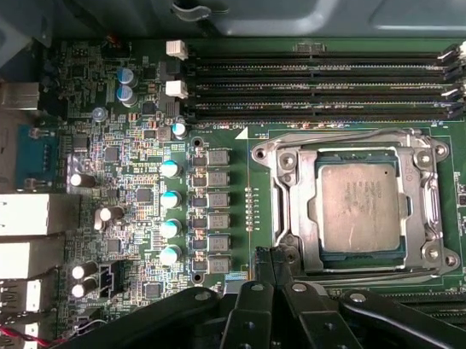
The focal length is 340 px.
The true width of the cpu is 0.041 meters.
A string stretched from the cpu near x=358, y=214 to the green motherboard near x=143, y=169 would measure 0.110 meters.
